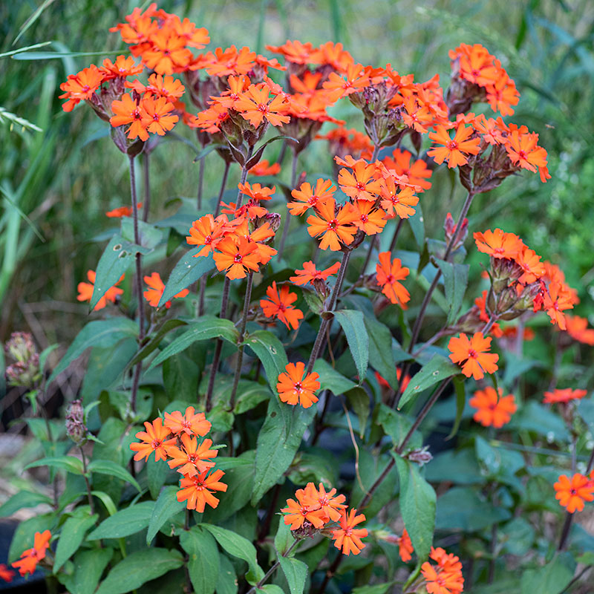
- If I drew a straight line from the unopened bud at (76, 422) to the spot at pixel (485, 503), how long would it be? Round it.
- 36 centimetres
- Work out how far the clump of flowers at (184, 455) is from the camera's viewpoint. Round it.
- 58 centimetres
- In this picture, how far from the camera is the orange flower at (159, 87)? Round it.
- 64 centimetres
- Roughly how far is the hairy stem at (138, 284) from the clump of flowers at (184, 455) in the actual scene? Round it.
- 16 centimetres
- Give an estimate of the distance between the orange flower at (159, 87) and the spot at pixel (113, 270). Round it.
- 12 centimetres
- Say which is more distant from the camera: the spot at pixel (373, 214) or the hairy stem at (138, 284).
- the hairy stem at (138, 284)
